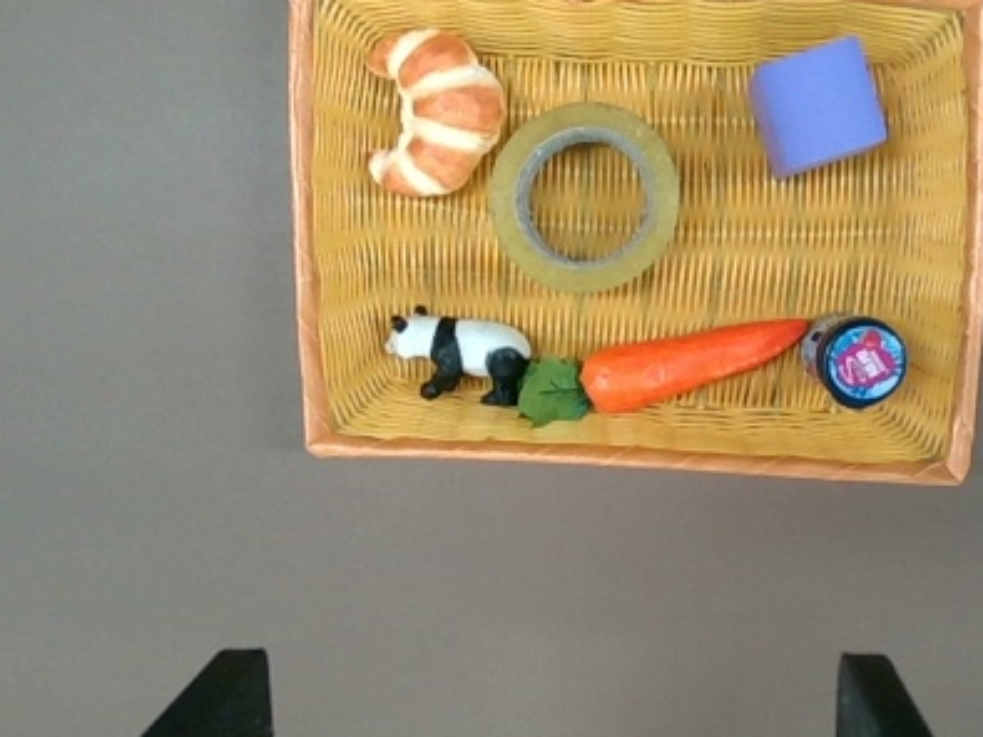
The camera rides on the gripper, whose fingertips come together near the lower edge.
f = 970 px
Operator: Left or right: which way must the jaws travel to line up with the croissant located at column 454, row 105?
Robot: left
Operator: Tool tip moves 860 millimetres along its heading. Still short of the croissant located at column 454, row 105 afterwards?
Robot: no
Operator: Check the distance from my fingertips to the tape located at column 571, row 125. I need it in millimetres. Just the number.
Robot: 449
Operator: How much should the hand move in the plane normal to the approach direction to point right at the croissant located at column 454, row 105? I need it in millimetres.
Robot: 83 to the left, 166 up
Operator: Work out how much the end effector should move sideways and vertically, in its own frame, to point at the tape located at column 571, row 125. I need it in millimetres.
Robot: 16 to the left, 156 up
